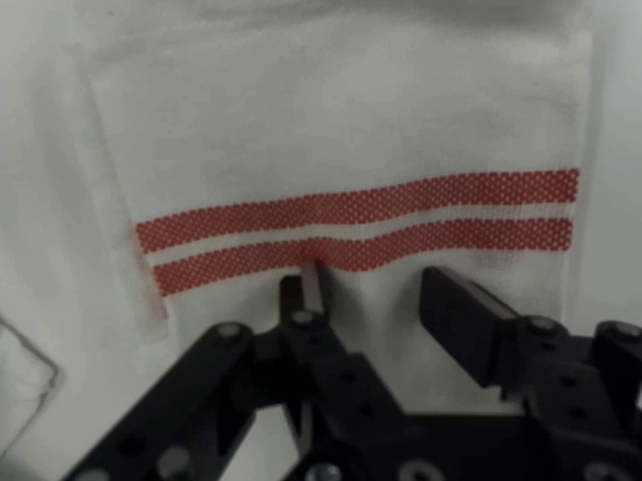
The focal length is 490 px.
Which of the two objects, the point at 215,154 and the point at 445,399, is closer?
the point at 215,154

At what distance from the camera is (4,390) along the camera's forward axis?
0.19m

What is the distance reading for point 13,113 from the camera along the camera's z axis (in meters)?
0.16

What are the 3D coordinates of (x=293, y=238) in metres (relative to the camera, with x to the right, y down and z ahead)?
(-0.010, -0.001, 0.173)

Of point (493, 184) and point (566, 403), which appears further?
point (493, 184)

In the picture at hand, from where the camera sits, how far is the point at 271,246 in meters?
0.17

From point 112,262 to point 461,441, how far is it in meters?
0.14

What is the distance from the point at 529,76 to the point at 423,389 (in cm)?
11.3

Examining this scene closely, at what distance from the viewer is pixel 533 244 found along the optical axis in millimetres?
174

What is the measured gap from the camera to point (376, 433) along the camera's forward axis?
3.21 inches

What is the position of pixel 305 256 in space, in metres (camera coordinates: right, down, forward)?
(-0.006, 0.006, 0.175)

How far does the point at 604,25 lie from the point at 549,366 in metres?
0.12

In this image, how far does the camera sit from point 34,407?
0.629ft

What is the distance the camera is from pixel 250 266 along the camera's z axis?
0.574 feet

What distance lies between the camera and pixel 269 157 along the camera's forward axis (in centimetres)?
16.5

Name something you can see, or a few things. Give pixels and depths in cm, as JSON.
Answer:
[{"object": "towel", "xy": [352, 107], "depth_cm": 16.1}]

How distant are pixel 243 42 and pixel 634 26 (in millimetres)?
121

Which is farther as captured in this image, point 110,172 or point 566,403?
point 110,172
